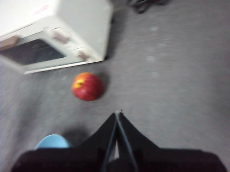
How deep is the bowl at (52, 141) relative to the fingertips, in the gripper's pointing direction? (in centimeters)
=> 21.3 centimeters.
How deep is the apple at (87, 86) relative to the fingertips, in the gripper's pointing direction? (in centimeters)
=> 24.7 centimeters.
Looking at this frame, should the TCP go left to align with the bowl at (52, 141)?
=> Yes.
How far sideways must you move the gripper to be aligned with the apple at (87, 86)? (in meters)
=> 0.072 meters left.
